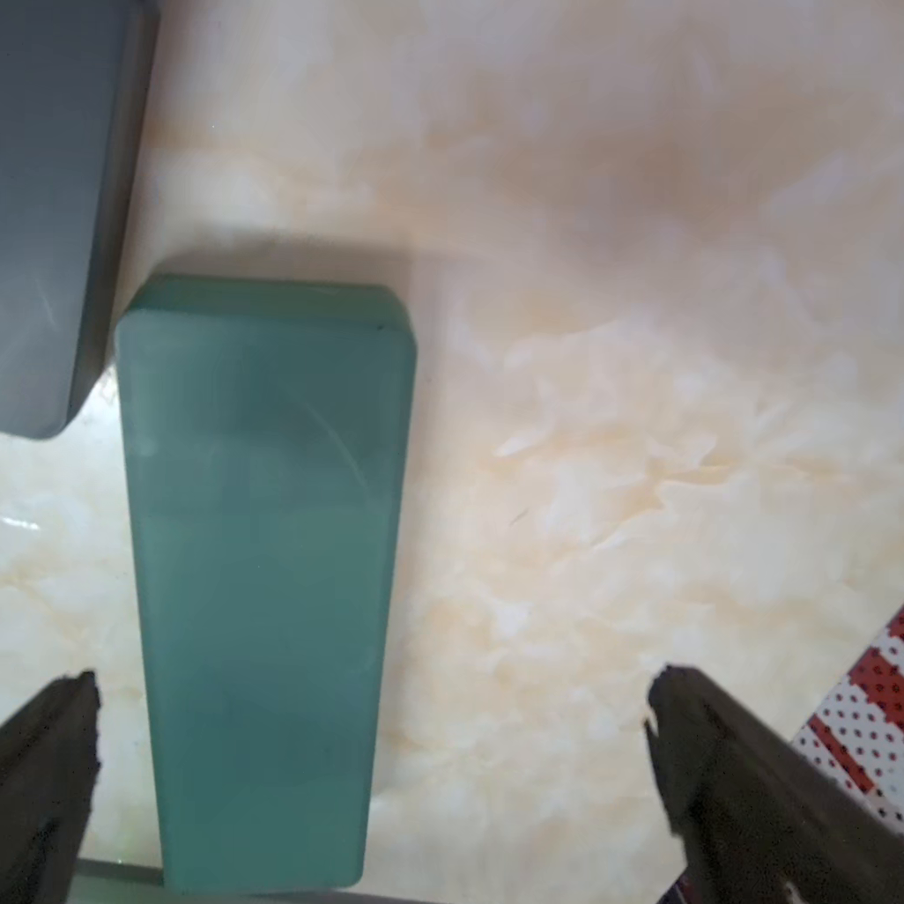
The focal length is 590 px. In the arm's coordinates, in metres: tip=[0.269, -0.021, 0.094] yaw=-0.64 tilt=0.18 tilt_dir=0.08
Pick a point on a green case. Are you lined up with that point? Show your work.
Green case: at (270, 561)
Where the gripper would land: (341, 516)
Offset right in the picture ≈ -0.019 m
Offset up in the picture ≈ -0.012 m
Picture right, in the arm's axes = (cos(yaw), sin(yaw)) = (cos(-0.64), sin(-0.64)) = (0.802, -0.597)
Picture up, in the arm's axes = (-sin(yaw), cos(yaw)) = (0.597, 0.802)
Move = offset right · picture right + offset up · picture up = -0.019 · (0.802, -0.597) + (-0.012) · (0.597, 0.802) = (-0.022, 0.002) m
Goal = tip + move = (0.269, -0.021) + (-0.022, 0.002) = (0.247, -0.019) m
Distance to move = √((-0.022)² + 0.002²) = 0.022 m
Lined up (within 0.02 m)? 0.022 ≥ 0.02, so no
